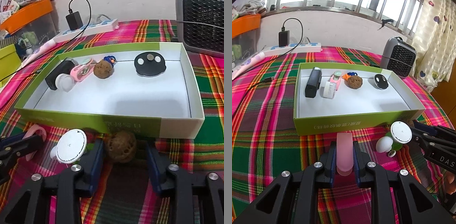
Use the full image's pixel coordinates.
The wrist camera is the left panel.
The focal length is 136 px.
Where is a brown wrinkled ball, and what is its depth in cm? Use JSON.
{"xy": [122, 147], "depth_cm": 10.4}
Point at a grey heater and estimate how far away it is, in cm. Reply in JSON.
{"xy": [206, 24], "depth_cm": 16.1}
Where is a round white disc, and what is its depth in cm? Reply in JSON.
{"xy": [72, 146], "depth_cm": 10.5}
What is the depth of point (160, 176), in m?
0.072
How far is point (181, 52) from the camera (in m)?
0.187
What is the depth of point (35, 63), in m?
0.350
